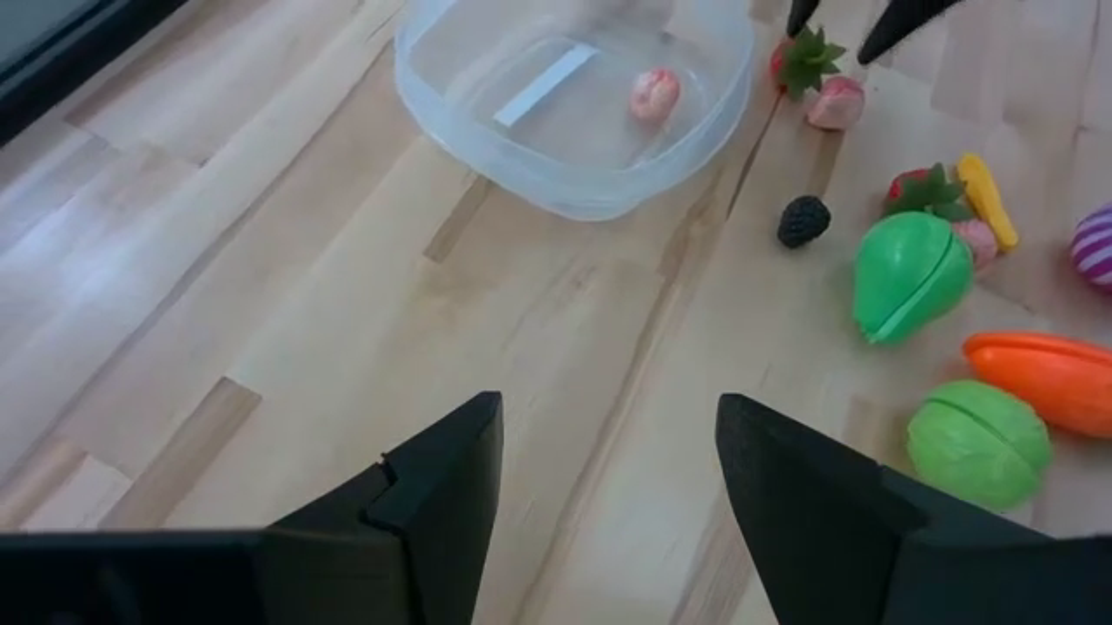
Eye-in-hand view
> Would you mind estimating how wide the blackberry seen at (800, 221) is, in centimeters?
My estimate is 2.9 cm.
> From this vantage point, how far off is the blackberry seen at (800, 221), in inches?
Somewhere near 11.2 in.
